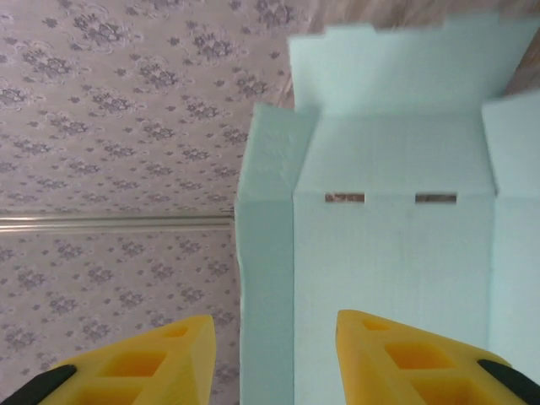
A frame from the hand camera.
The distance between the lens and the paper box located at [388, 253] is 0.17 metres.
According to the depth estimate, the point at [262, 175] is 0.15 metres from the camera.
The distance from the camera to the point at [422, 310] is 0.17 metres.
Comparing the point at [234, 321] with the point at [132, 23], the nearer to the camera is the point at [132, 23].
